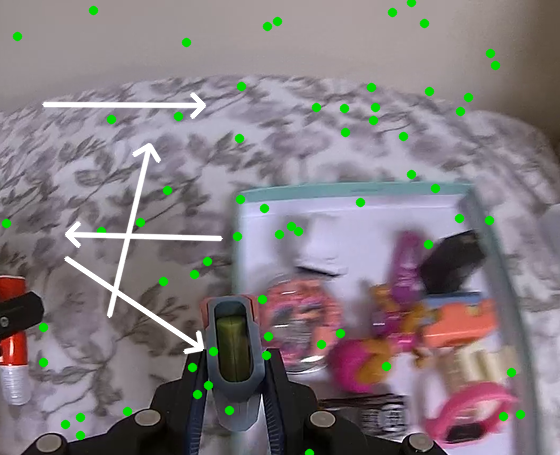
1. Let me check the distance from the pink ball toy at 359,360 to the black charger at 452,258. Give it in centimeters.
~10.1 centimeters
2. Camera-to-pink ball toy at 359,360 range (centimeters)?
~18.7 centimeters
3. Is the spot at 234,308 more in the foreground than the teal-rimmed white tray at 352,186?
Yes
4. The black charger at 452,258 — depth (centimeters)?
~21.4 centimeters
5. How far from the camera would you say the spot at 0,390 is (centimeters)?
~19.5 centimeters
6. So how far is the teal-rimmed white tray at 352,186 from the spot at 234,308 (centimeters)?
~20.1 centimeters
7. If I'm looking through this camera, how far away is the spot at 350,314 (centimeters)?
~24.4 centimeters
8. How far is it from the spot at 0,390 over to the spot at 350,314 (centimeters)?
~33.3 centimeters
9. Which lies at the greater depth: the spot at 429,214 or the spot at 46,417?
The spot at 429,214
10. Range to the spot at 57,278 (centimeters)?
~26.9 centimeters
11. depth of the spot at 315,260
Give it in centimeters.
~22.0 centimeters
